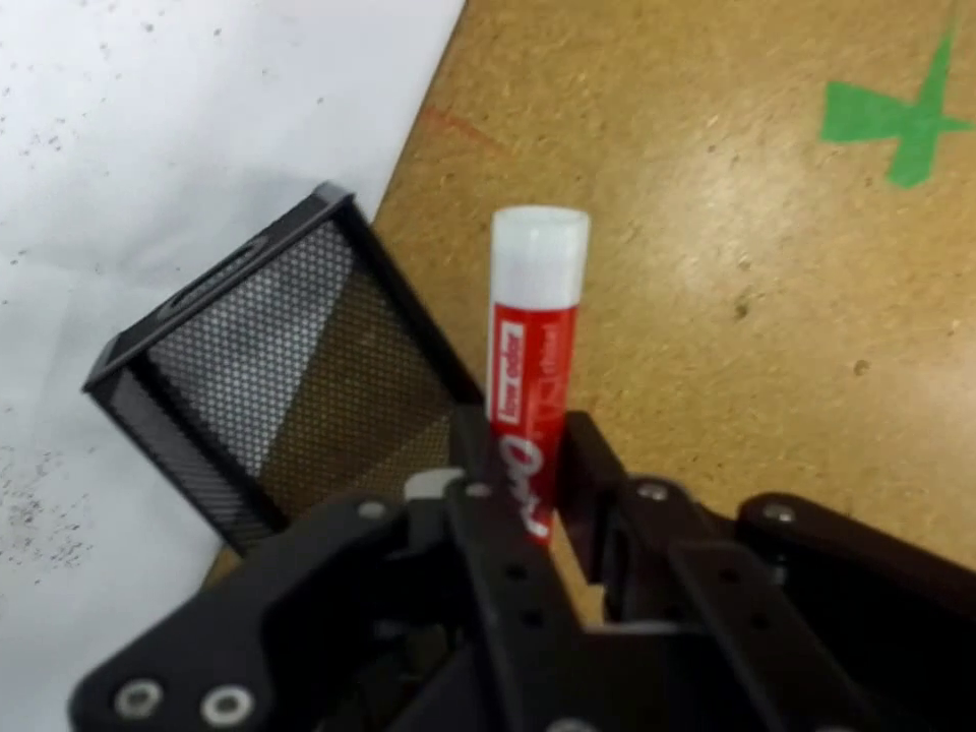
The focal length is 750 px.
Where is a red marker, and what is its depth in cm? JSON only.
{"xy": [535, 366], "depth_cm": 14.9}
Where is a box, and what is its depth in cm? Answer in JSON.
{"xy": [174, 464], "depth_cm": 26.8}
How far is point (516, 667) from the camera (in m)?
0.079
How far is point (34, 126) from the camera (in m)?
0.247
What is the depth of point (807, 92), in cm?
29.6
